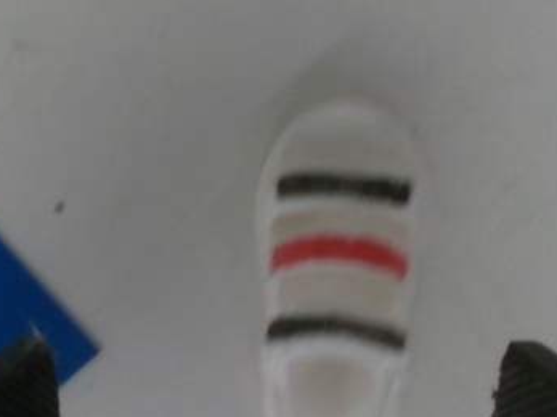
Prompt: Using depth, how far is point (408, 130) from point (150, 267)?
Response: 0.103 metres.

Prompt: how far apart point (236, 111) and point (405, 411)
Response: 0.119 metres.

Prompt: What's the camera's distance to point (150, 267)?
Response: 0.263 metres.

